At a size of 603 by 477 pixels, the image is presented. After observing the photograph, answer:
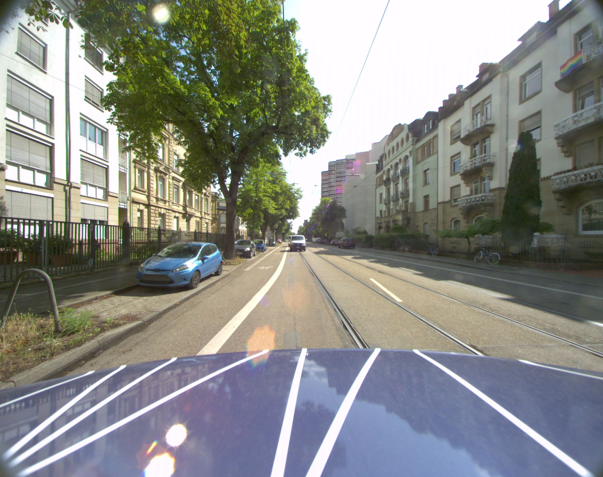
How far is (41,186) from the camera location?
12505 mm

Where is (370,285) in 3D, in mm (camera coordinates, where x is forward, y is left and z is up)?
(7544, -2446, -1639)

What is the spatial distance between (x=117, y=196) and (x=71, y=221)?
412 cm

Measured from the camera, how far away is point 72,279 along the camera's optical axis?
8.11m

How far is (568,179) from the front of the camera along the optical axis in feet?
41.9

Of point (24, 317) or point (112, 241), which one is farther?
point (112, 241)

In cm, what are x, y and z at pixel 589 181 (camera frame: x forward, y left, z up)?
(1265, -1716, 338)

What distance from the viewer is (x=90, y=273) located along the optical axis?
886 centimetres

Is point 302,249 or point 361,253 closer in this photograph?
point 361,253

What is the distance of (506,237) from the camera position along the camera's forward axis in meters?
12.4

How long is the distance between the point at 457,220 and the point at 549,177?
928 cm

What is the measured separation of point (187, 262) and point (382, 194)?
4306 cm

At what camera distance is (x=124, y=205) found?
1843 cm

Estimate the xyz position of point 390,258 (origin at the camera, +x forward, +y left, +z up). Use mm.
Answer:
(17733, -7407, -1656)

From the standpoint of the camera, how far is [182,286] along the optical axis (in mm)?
6517

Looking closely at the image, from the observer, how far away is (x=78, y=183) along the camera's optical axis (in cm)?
1440

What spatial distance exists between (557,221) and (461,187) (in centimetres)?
967

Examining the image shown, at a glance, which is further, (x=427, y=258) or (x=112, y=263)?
(x=427, y=258)

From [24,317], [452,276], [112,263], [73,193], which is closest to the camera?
[24,317]

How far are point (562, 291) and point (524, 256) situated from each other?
21.0ft

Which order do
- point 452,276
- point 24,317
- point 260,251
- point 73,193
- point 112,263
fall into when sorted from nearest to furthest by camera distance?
point 24,317, point 452,276, point 112,263, point 73,193, point 260,251

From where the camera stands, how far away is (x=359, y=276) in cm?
915

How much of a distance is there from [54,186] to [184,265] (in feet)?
42.5
